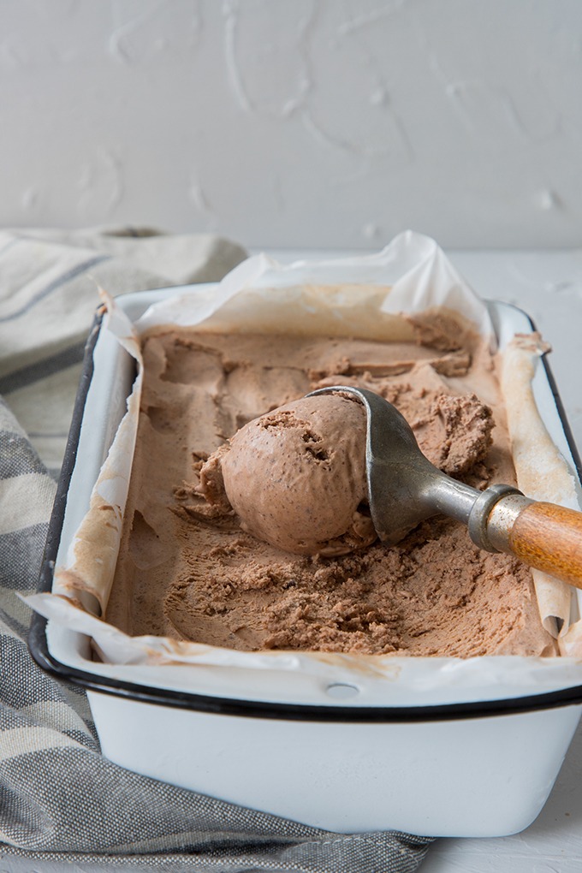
Now determine: pixel <500, 475> or pixel <125, 713>, which is farther from the camera? Return JSON.
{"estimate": "pixel <500, 475>"}
Now determine: pixel <461, 546> or pixel <111, 649>, which is farther from the camera? Return JSON.
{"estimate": "pixel <461, 546>"}
Estimate how far from the lens the scoop of ice cream at pixel <299, 477> is. Measure in centimeters. Return JSON.
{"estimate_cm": 51.1}
camera to the metal ferrule at pixel <505, 519> distance pls
Measure in centimeters. Return JSON.
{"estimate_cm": 47.9}
